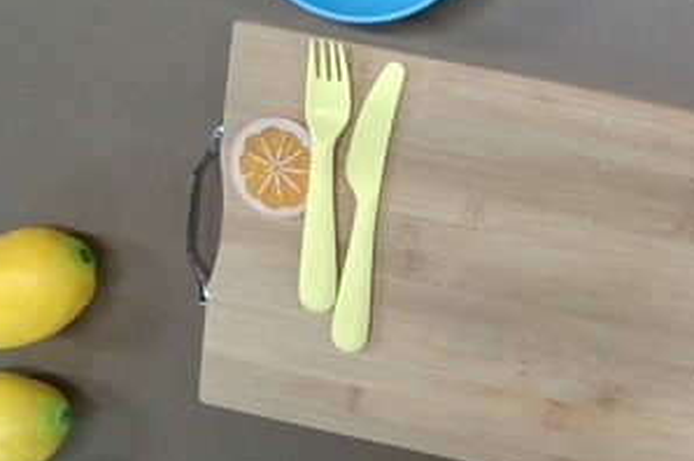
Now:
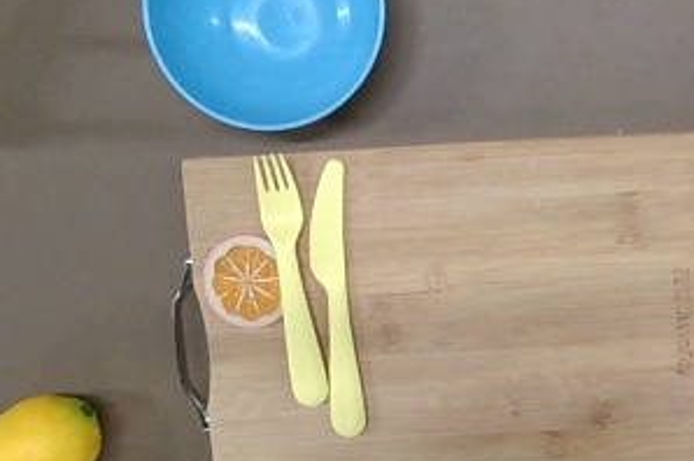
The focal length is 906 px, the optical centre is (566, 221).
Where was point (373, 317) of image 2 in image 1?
[399, 238]
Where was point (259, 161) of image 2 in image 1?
[316, 43]
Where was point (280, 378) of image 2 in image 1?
[289, 274]
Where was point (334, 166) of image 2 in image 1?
[394, 69]
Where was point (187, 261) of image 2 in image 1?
[218, 129]
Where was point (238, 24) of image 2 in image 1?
out of view
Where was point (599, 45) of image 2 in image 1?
out of view
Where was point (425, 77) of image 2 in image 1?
out of view
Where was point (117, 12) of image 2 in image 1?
out of view
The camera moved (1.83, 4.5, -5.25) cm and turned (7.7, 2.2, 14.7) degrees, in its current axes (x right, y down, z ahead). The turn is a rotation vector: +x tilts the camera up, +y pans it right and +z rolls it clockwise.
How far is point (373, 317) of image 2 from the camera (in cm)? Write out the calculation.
Same point in image 1: (399, 238)
Lens distortion: small
Corrected for the turn = (399, 238) rotated by (-7.7, -2.2, -14.7) degrees = (386, 408)
Disparity in y = 408 - 317 = 91 px
Pixels from centre = 408 - 221 = 187 px
Depth = (focal length × move down - pixels from centre × move ahead) / disparity = (906 × 4.5 - 187 × (-5.25)) / 91 = (4077 - (-981.75)) / 91 = 5058.75 / 91 = 55.6 cm
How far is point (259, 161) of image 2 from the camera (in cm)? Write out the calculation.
Same point in image 1: (316, 43)
Lens distortion: small
Corrected for the turn = (316, 43) rotated by (-7.7, -2.2, -14.7) degrees = (260, 237)
Disparity in y = 237 - 161 = 76 px
Pixels from centre = 237 - 221 = 16 px
Depth = (focal length × move down - pixels from centre × move ahead) / disparity = (906 × 4.5 - 16 × (-5.25)) / 76 = (4077 - (-84)) / 76 = 4161 / 76 = 54.8 cm
